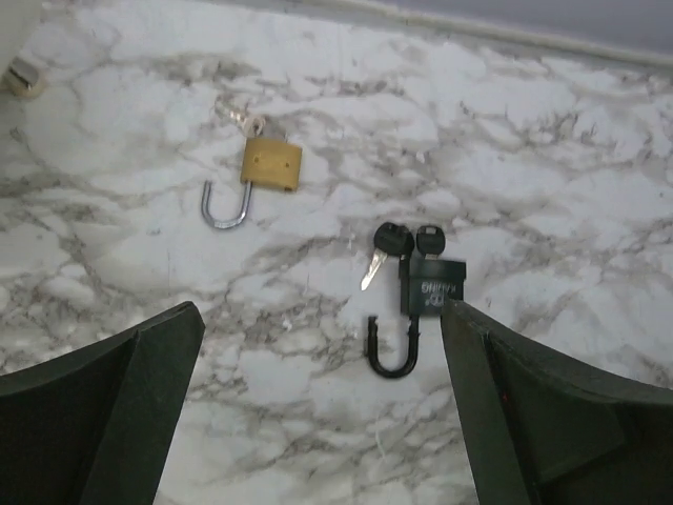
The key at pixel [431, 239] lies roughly 22.4 centimeters from the fingertips.
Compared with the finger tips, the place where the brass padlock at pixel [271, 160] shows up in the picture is higher.
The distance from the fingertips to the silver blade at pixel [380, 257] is 21.8 centimeters.
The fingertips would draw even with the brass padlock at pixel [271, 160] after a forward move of 20.2 centimeters.
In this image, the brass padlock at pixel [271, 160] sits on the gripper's left.
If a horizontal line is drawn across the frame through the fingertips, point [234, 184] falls above it.
